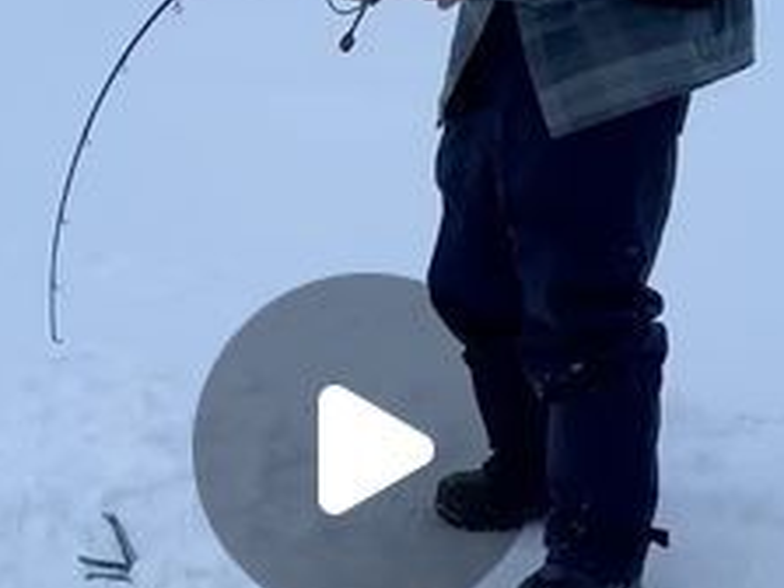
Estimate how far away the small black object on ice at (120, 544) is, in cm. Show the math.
Endpoints: (108, 509), (108, 581)
Physical size ≈ 6.8 cm
Size in the image = 581 - 509 = 72 px
Focal length ≈ 2360 px
Distance from the camera = focal length * physical size / size in the image = 2360 * 6.8 / 72 = 222.9 cm
